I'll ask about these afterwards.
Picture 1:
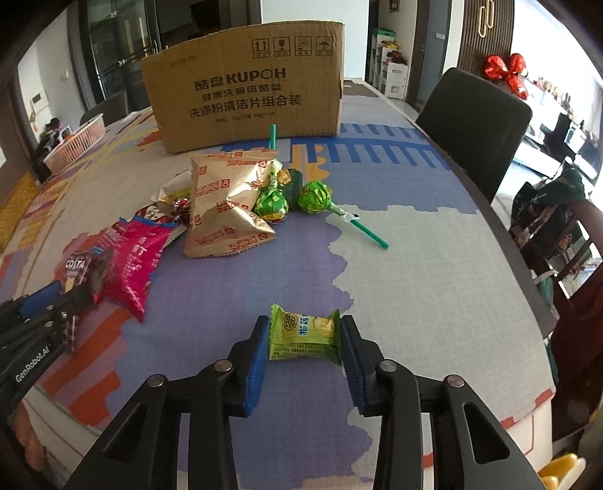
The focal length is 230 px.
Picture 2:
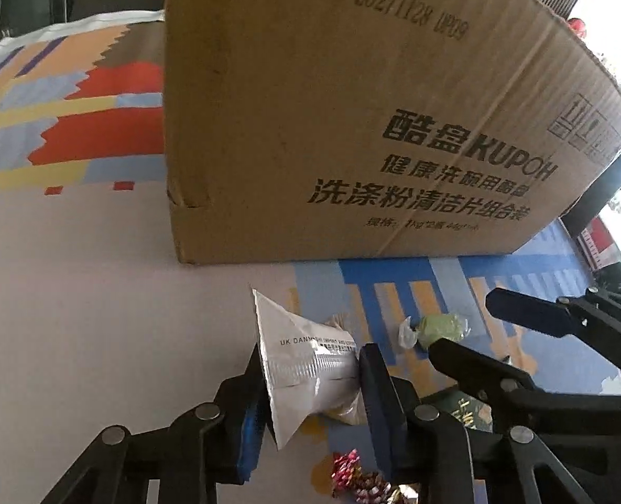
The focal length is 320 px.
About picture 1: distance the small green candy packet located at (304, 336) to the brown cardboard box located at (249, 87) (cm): 24.5
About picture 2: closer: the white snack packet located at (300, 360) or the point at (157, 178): white snack packet located at (300, 360)
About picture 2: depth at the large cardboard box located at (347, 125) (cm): 9.1
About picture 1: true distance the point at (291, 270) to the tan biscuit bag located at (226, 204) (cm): 5.8
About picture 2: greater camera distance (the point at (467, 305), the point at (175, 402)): point at (467, 305)
